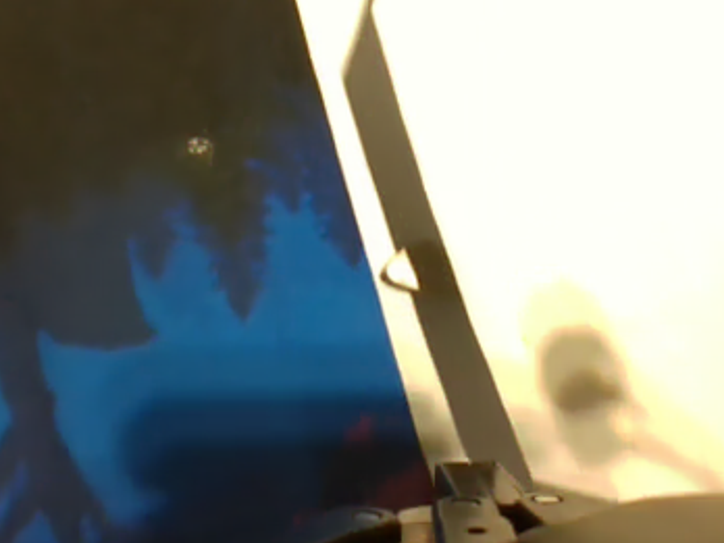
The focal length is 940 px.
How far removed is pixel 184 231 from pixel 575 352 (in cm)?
12.5

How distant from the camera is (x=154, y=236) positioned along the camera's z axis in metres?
0.294

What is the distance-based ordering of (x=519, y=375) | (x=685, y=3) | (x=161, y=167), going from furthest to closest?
(x=685, y=3)
(x=161, y=167)
(x=519, y=375)

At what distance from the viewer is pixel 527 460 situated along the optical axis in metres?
0.256

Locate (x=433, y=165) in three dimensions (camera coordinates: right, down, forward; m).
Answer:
(0.020, -0.029, 0.258)

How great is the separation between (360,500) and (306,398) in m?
0.038

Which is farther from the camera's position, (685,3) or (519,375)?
(685,3)

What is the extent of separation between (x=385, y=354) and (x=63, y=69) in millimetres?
136

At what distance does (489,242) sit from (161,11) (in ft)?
0.418

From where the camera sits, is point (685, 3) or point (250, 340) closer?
point (250, 340)

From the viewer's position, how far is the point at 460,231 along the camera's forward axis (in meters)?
0.259

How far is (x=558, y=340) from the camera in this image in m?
0.267

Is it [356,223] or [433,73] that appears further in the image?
[356,223]

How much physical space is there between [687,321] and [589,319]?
3.7cm

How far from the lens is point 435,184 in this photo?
0.844 ft

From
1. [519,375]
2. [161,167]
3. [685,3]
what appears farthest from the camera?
[685,3]

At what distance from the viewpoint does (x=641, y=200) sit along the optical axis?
11.38 inches

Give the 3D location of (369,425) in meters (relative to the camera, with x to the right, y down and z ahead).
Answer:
(0.002, 0.050, 0.307)

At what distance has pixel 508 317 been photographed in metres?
0.262

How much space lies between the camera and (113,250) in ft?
0.955

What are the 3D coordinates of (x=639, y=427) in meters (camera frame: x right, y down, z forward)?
(0.079, 0.044, 0.273)

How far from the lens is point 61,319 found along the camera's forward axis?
0.945ft

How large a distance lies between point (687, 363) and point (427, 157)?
102mm
